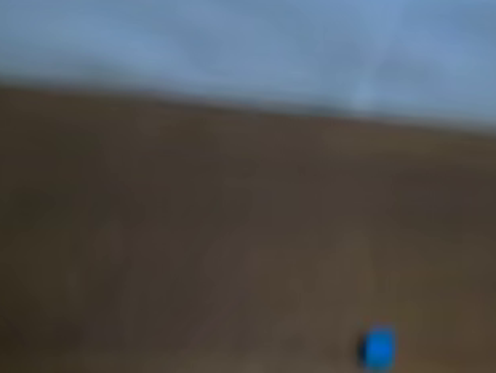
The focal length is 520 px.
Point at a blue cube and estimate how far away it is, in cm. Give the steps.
Position in the image: (380, 340)
Endpoints: (379, 327), (379, 372)
Span in pixels = 372 - 327 = 45 px
Real span: about 4.7 cm
Distance = focal length * real span / span in pixels = 520 * 4.7 / 45 = 54.3 cm
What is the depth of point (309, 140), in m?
0.706
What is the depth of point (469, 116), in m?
0.785
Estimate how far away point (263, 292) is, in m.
0.573
